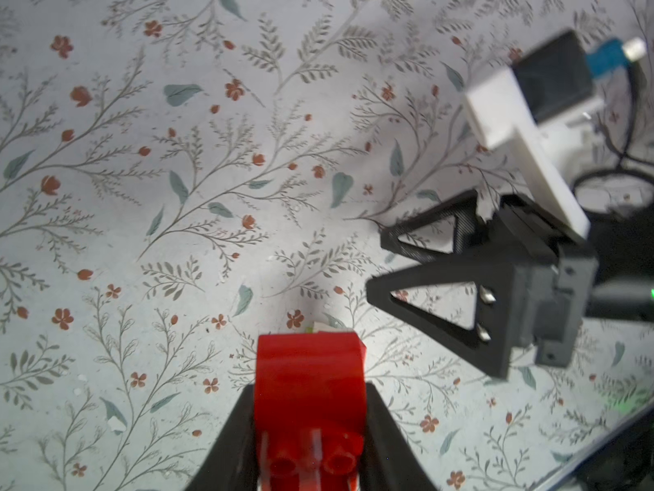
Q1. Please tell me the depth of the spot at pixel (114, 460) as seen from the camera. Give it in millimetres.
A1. 228 millimetres

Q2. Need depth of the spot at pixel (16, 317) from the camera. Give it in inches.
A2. 8.3 inches

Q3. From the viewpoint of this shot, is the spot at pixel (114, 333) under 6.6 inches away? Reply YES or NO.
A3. NO

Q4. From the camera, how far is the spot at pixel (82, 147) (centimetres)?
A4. 21.3 centimetres

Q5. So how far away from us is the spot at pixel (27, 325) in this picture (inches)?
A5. 8.4 inches

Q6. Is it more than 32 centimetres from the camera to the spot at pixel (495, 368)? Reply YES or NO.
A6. NO

